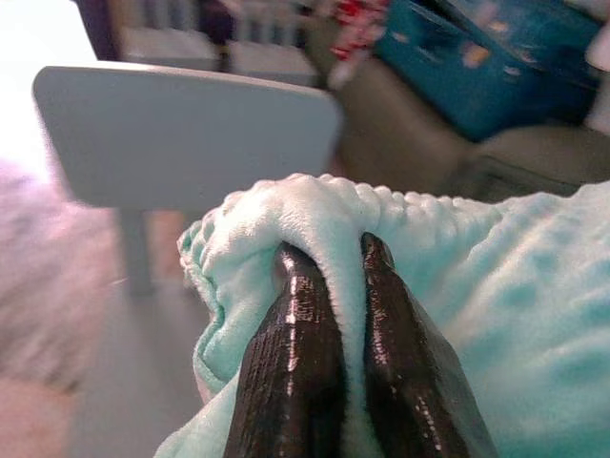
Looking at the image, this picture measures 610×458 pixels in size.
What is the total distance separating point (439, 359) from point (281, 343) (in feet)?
0.08

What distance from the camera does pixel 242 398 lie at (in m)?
0.06

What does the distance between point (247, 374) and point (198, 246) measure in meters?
0.08

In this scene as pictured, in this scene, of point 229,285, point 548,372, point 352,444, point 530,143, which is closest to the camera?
point 352,444

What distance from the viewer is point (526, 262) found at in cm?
11.9

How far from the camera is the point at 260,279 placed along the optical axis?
0.344 ft

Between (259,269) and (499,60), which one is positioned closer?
(259,269)

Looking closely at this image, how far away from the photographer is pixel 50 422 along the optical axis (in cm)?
79.7

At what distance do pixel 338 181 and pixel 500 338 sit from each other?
0.212ft

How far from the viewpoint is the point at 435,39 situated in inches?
38.63

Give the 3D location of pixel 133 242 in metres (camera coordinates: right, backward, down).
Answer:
(-0.264, -0.588, 0.015)

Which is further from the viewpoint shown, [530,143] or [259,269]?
[530,143]

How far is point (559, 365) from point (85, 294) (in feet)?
3.55

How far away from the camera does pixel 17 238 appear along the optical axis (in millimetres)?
1047

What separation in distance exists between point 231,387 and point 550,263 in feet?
0.33

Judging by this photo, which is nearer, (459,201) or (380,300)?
(380,300)

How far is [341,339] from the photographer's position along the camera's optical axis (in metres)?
0.07

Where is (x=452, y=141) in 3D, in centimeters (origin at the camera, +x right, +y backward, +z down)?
(34.4, -91.3, -21.6)

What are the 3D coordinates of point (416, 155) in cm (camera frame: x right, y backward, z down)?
(27.6, -97.8, -19.7)

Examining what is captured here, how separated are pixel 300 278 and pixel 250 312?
1.43 inches

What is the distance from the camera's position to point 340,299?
0.226 feet

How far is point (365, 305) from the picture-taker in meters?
0.07

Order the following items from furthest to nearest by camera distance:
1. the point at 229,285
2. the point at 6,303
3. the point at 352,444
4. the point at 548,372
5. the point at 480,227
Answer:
the point at 6,303 → the point at 480,227 → the point at 229,285 → the point at 548,372 → the point at 352,444
